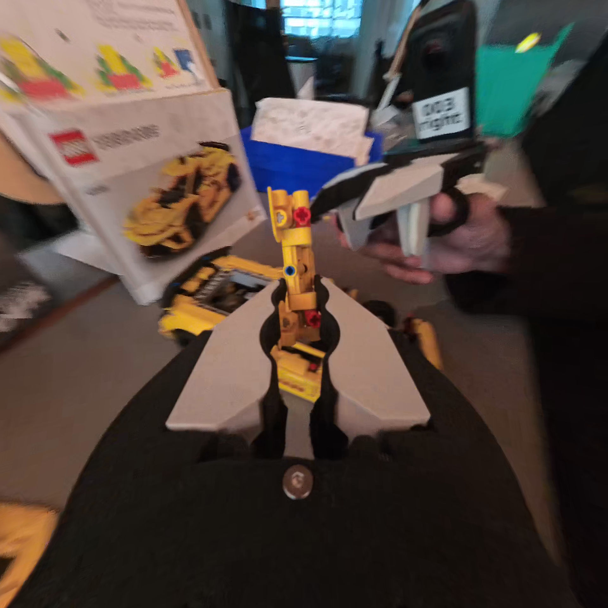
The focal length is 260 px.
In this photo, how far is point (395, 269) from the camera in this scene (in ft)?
0.821

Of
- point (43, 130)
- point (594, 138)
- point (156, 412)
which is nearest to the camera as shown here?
point (156, 412)

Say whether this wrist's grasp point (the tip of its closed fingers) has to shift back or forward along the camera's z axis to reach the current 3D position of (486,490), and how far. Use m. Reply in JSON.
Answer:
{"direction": "back", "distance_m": 0.101}

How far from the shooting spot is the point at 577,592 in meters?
0.153

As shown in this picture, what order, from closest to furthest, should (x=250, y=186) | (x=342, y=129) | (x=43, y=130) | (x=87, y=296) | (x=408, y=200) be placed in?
(x=408, y=200), (x=43, y=130), (x=87, y=296), (x=250, y=186), (x=342, y=129)

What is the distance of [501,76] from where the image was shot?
37.24 inches

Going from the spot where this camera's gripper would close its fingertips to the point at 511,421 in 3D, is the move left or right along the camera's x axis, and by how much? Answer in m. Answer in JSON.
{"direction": "right", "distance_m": 0.187}

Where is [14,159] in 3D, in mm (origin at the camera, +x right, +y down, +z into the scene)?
(-257, -129, 227)

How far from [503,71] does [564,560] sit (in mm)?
1396

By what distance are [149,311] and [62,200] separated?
13.7 centimetres

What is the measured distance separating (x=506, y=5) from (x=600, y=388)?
22.418 ft

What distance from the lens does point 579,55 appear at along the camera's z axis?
394.1 centimetres

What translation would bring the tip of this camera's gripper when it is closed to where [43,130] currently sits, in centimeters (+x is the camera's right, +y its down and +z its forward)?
(-21.2, -12.7, 5.5)

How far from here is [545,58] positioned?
876 millimetres

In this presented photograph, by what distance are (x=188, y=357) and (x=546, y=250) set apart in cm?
32.8

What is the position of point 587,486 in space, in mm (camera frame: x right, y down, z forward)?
(200, 129, 181)

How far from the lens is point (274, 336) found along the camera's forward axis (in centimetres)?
10.4

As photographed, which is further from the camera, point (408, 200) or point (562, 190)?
point (562, 190)

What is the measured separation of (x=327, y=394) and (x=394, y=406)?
0.063 ft

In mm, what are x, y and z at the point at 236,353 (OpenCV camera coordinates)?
(-22, 16, 84)

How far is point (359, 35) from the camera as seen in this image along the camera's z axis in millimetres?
4984

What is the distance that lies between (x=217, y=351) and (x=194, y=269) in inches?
8.80

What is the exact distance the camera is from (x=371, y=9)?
477.5 cm

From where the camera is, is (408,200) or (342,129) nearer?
(408,200)

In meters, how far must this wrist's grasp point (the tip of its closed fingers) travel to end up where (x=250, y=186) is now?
0.361

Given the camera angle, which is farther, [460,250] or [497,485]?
[460,250]

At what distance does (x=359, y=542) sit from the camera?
4.2 centimetres
